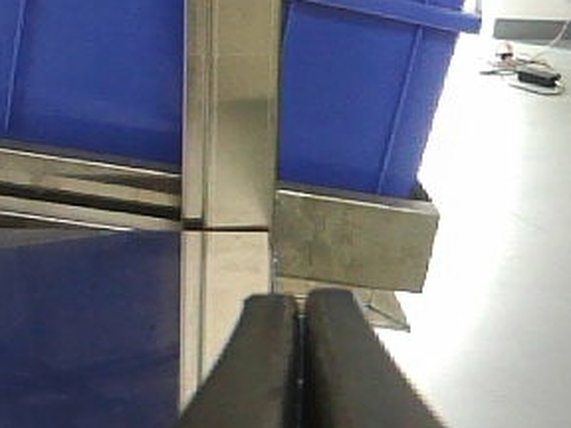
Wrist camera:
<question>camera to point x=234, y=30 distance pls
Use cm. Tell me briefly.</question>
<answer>Judging by eye, point x=234, y=30 is 62.1 centimetres from the camera.</answer>
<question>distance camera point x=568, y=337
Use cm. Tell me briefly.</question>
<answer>The camera sees point x=568, y=337 at a depth of 228.3 centimetres.</answer>
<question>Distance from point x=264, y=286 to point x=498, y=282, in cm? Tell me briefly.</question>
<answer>From point x=498, y=282 to point x=264, y=286 it is 203.4 centimetres.</answer>
